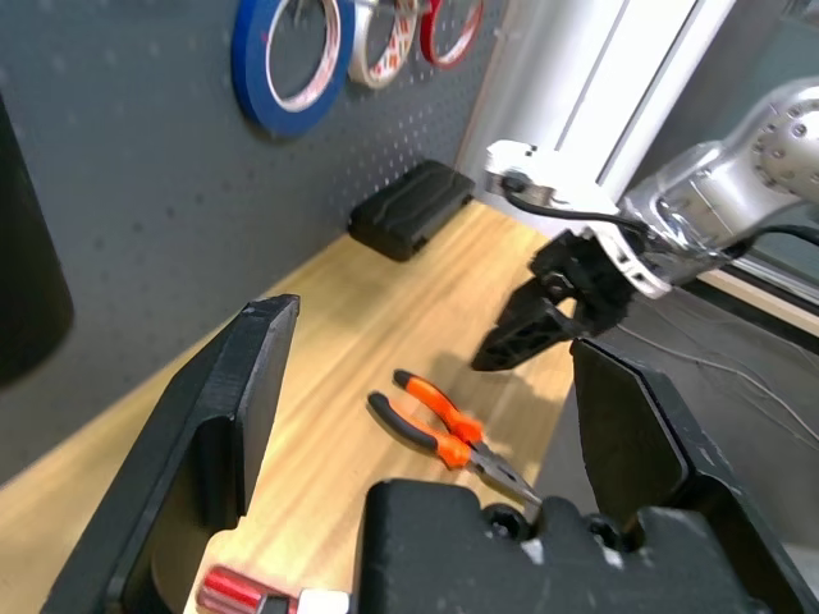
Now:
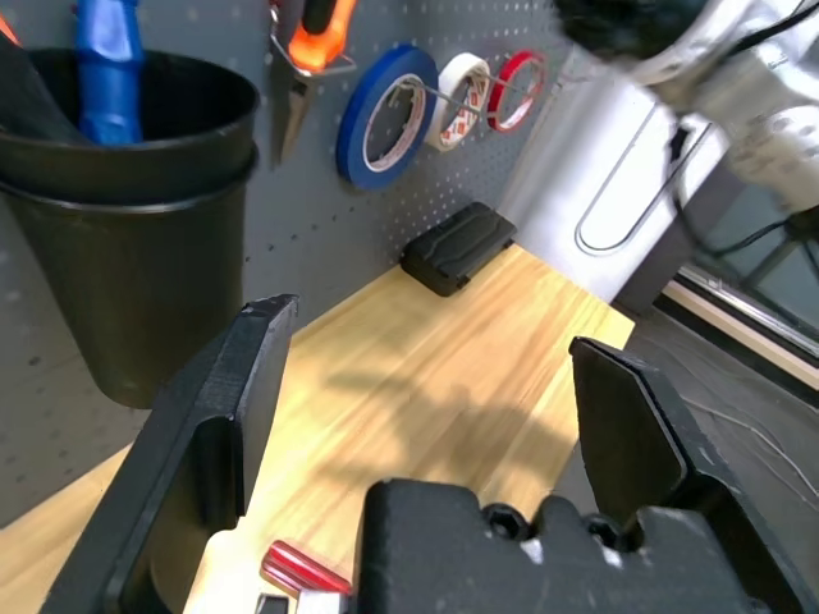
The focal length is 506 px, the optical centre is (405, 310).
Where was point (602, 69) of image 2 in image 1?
[548, 4]
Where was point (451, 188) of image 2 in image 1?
[395, 142]
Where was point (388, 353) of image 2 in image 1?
[342, 329]
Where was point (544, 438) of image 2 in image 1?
[528, 403]
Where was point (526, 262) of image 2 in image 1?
[490, 218]
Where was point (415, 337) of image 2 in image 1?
[372, 309]
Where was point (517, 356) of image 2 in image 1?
[489, 317]
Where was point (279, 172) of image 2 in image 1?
[157, 107]
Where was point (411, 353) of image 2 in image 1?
[368, 327]
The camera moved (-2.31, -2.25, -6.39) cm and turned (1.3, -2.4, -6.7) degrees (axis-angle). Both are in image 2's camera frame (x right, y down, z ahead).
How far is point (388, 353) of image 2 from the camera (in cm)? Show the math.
Match in image 1: (342, 329)
Lens distortion: small
With the camera's turn undone = (342, 329) rotated by (-1.3, 2.4, 6.7) degrees = (361, 334)
Disparity in x = 361 - 388 = -27 px
Pixels from centre = 361 - 405 = -44 px
Depth = (focal length · move right - pixels from centre · move ahead) / disparity = (506 · (-2.31) - (-44) · (-6.39)) / (-27) = (-1168.86 - 281.16) / (-27) = -1450.02 / (-27) = 53.7 cm
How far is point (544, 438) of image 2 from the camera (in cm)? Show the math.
Match in image 1: (528, 403)
Lens distortion: small
With the camera's turn undone = (528, 403) rotated by (-1.3, 2.4, 6.7) degrees = (539, 431)
Disparity in y = 431 - 438 = -7 px, too small to triangulate
Depth ≈ 49.9 cm
